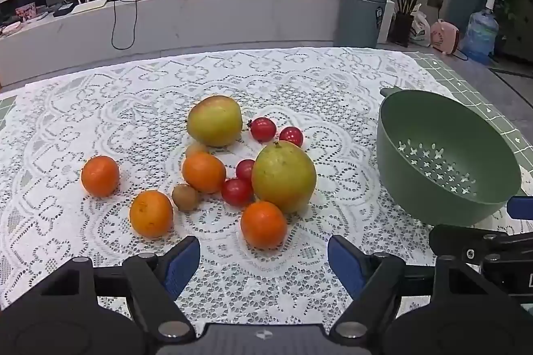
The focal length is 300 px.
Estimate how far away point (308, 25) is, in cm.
160.5
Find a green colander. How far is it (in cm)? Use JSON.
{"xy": [449, 158], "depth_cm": 38.3}
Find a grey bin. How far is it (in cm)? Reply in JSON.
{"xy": [360, 15], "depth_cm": 138.4}
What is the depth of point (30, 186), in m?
0.32
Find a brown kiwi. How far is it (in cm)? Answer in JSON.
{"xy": [185, 198], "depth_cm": 30.0}
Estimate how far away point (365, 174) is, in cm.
36.2
